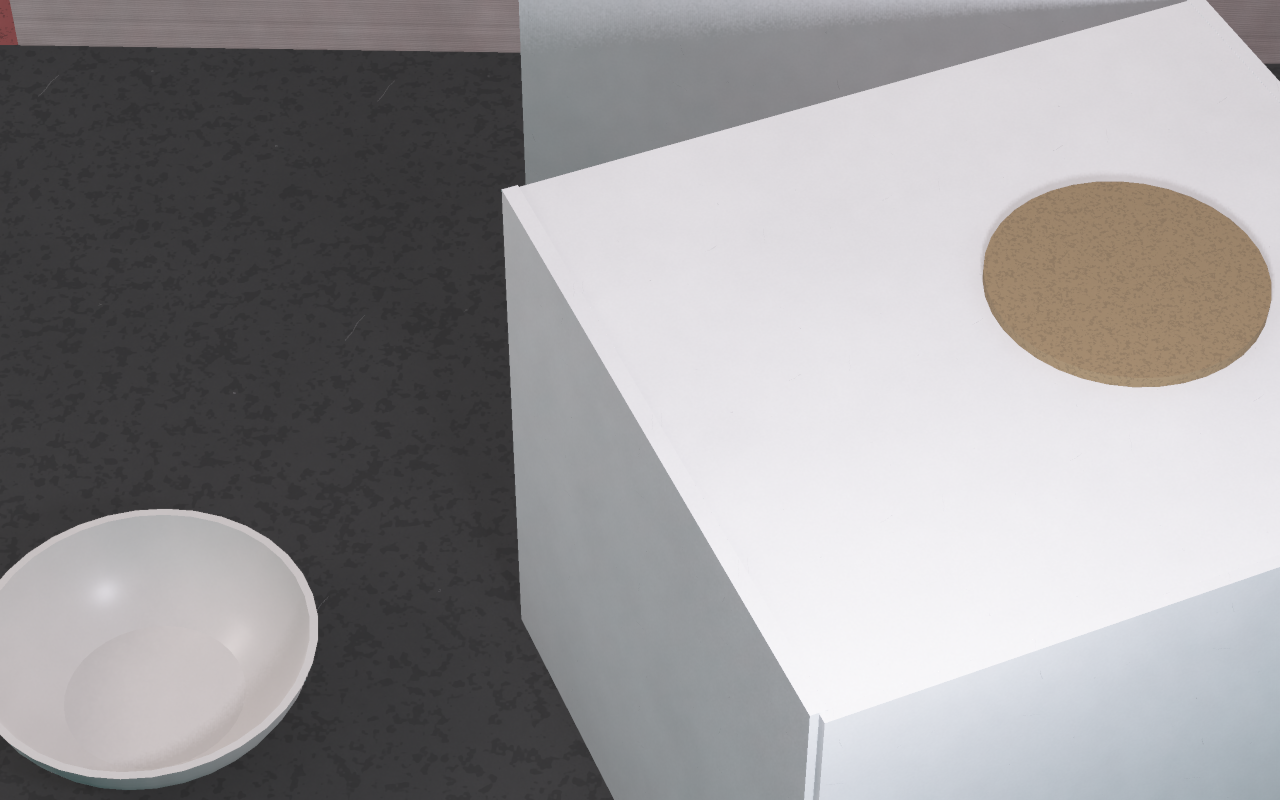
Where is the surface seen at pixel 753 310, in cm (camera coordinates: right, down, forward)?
(3.5, -2.8, 88.5)

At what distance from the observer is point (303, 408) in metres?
1.154

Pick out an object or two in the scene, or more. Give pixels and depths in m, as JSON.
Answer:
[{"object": "bowl", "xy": [151, 647], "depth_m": 1.063}]

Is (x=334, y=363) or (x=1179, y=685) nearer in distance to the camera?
(x=1179, y=685)

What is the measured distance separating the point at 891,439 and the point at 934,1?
24.5cm

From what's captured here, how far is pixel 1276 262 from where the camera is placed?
35.44 inches

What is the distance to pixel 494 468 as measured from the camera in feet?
3.711

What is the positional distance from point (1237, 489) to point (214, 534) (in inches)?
15.95

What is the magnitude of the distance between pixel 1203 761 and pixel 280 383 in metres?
0.447

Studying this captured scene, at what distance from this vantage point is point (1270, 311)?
2.902ft

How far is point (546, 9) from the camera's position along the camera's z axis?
3.608 feet

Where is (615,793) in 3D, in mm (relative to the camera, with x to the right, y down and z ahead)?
(-9, 139, 1015)

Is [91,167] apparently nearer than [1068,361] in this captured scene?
No

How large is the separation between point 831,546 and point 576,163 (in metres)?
0.369

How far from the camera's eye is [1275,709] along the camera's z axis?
2.842ft

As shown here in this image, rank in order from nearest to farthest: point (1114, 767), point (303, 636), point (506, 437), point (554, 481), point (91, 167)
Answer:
1. point (1114, 767)
2. point (554, 481)
3. point (303, 636)
4. point (506, 437)
5. point (91, 167)

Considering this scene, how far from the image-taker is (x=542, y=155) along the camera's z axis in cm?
115.4

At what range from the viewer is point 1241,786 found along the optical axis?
2.921 ft
